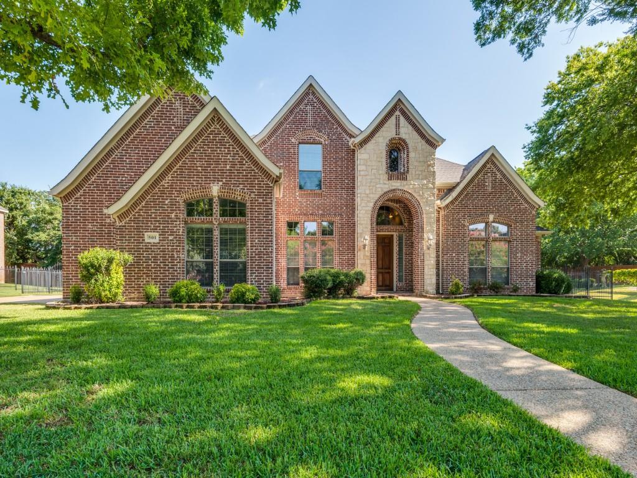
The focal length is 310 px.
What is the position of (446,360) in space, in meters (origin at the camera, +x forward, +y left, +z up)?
(4.38, -1.83, -1.74)

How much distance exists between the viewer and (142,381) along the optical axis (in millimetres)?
3531

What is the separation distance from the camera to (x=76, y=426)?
8.63 feet

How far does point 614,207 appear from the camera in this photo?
1378cm

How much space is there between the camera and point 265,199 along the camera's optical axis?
10.2 m

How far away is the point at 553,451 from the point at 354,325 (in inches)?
180

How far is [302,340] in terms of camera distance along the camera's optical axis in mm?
5352

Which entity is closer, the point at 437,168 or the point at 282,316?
the point at 282,316

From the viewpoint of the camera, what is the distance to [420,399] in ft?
10.1

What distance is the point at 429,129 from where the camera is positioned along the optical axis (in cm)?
1396

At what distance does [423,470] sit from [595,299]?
1639 centimetres

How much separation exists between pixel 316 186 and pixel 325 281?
4.71 m

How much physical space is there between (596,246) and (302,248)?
35.4 metres

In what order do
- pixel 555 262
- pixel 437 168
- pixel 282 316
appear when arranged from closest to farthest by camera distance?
pixel 282 316
pixel 437 168
pixel 555 262

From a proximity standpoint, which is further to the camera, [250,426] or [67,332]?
[67,332]

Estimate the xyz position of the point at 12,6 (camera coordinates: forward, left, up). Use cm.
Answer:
(496, 494, 375)

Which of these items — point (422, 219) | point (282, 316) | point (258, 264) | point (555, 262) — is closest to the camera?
point (282, 316)

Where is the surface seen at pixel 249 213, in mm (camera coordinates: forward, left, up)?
(10141, 2271, 853)

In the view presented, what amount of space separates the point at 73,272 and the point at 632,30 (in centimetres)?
1896

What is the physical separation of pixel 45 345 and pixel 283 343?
3843 millimetres

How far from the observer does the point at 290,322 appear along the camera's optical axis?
23.0 ft

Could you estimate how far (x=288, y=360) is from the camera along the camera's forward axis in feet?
13.8
